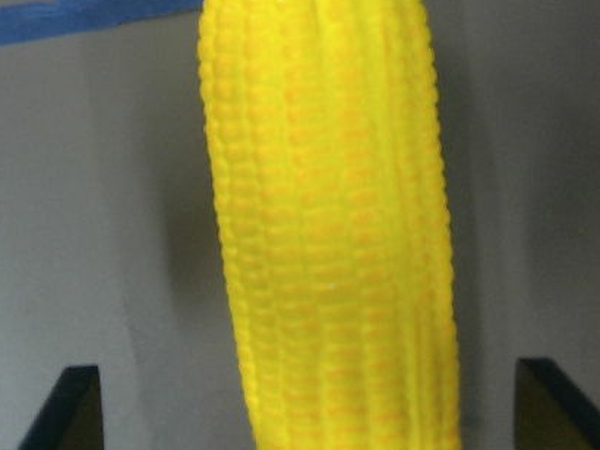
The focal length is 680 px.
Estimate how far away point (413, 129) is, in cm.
13.7
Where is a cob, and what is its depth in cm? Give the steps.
Position in the image: (316, 72)
Edge pixels: (218, 219), (446, 198)
Size in pixels = √((446 − 218)² + (219 − 198)²) = 229 px
Physical size ≈ 4.8 cm
Depth = focal length × physical size / size in pixels = 680 × 4.8 / 229 = 14.3 cm
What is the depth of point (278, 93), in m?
0.134
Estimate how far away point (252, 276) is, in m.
0.140
